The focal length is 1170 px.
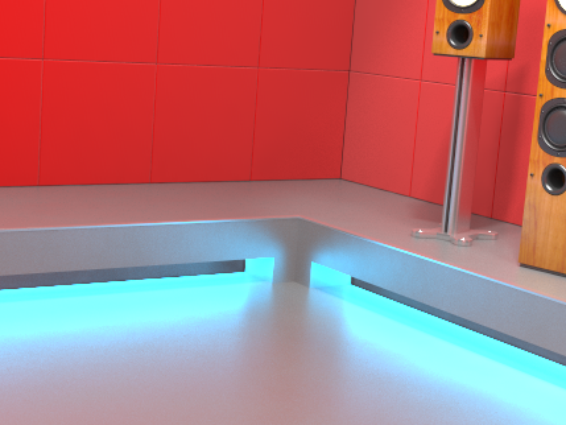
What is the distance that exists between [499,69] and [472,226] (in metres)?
0.64

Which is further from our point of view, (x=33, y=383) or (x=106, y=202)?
(x=106, y=202)

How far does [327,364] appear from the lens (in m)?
3.40

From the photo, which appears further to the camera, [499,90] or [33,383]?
[499,90]

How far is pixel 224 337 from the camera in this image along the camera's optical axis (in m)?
3.60

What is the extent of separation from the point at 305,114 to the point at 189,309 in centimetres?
164

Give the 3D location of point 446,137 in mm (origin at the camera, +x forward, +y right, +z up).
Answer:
(4858, 675, 308)

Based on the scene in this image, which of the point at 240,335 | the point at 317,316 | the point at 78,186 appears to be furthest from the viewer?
the point at 78,186

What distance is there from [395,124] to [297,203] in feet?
2.36

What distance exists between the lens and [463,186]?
4.12 meters

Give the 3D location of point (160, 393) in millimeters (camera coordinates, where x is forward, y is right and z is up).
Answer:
(3035, -320, -472)

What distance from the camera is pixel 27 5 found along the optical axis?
4467mm

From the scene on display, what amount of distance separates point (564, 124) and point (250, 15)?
184cm

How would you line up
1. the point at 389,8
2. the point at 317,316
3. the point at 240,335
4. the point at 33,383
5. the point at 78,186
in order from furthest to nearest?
the point at 389,8
the point at 78,186
the point at 317,316
the point at 240,335
the point at 33,383

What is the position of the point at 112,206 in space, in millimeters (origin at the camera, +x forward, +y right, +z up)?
(4298, -628, 22)

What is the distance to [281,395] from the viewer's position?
3.10 metres

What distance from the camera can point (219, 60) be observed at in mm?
4990

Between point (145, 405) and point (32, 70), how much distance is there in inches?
78.7

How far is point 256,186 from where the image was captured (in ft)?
16.5

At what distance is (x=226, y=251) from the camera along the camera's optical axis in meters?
4.22

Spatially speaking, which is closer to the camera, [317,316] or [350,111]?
[317,316]

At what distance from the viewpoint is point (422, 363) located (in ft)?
11.4

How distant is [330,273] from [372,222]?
0.25 m
